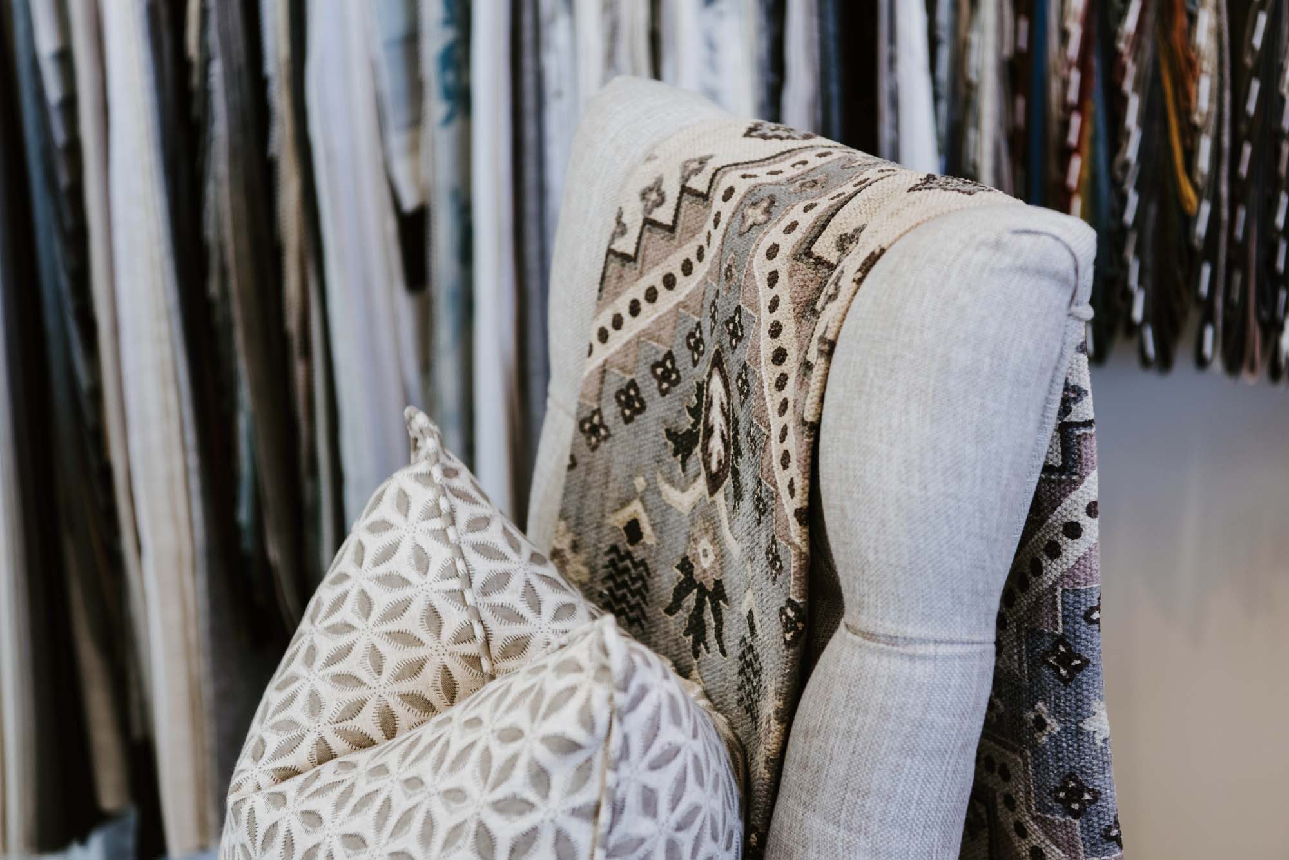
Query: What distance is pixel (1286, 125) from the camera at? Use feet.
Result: 6.0
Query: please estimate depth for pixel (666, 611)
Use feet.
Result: 4.9
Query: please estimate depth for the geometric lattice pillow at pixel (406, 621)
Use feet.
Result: 4.3
